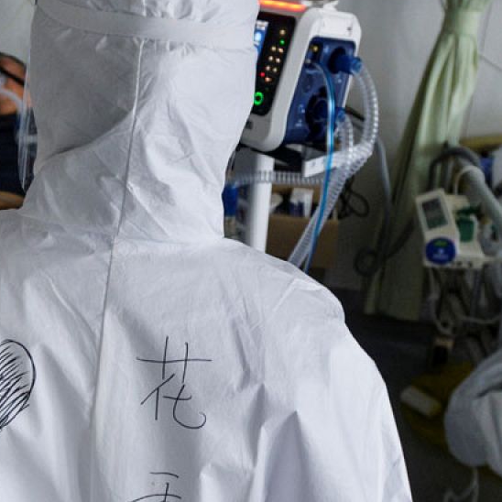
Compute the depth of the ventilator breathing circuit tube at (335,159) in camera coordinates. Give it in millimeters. Approximately 1353 millimeters.
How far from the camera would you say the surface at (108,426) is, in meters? I'd estimate 0.801 meters.
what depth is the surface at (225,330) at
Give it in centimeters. Maybe 79.7 centimeters.
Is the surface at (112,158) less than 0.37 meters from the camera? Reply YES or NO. NO
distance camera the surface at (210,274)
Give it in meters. 0.829 meters.
